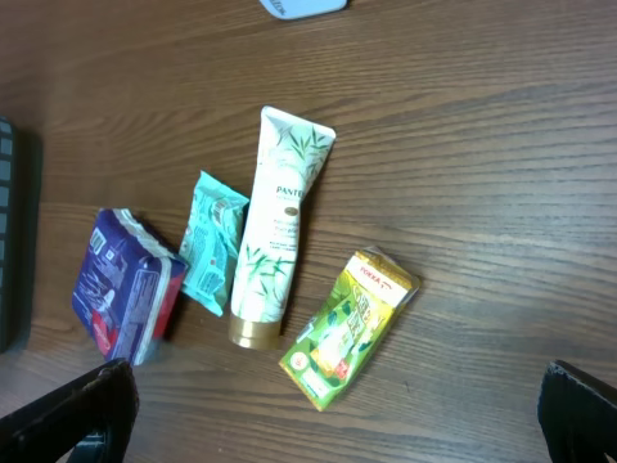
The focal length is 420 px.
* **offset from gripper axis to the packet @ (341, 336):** Right: 3 millimetres, down: 149 millimetres
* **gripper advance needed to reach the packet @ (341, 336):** 201 millimetres
